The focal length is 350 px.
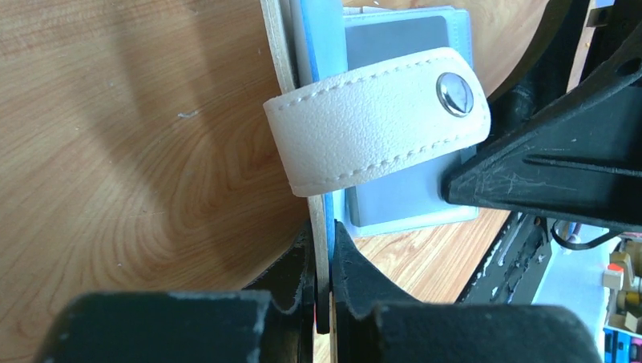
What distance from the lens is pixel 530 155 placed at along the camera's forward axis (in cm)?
14.2

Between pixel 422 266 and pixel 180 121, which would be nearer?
pixel 180 121

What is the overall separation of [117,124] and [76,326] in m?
0.084

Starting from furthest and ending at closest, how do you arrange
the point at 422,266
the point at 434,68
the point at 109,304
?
the point at 422,266 > the point at 434,68 > the point at 109,304

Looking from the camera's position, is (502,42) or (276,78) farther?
(502,42)

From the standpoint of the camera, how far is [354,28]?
0.138 metres

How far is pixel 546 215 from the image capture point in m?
0.148

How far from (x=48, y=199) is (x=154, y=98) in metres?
0.040

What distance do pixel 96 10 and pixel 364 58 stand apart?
89 mm

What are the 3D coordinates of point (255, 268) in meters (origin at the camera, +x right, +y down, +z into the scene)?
(-0.026, 0.034, 0.136)

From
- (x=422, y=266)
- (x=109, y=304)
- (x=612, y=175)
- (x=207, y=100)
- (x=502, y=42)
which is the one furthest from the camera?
(x=502, y=42)

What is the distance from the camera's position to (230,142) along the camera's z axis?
12.6 centimetres

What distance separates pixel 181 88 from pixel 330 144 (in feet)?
0.222

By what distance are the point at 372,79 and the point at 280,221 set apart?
87 millimetres

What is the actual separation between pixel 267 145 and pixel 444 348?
0.375 ft

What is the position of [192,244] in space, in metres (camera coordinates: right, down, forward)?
(-0.044, 0.022, 0.119)

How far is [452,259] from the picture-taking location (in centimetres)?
24.9

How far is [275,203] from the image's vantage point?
0.462 ft

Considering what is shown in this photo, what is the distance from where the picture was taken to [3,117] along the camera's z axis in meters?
0.085

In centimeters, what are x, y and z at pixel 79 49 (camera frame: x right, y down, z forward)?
(-6.6, -3.6, 9.5)

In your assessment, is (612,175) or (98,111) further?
(612,175)

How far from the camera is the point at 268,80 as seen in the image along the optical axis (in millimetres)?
136

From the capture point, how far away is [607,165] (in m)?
0.137
